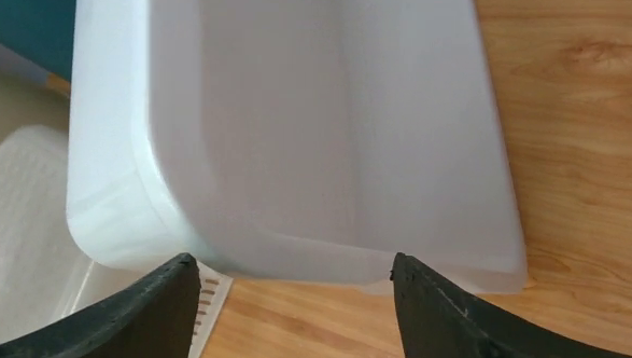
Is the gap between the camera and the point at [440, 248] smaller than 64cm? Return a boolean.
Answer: true
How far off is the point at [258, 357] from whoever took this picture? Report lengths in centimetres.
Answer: about 44.1cm
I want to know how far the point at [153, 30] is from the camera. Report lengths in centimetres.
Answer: about 14.9cm
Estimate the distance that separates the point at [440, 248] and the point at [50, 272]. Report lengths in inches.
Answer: about 12.8in
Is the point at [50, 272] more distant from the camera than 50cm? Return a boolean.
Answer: false
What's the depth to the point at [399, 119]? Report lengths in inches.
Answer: about 13.9in
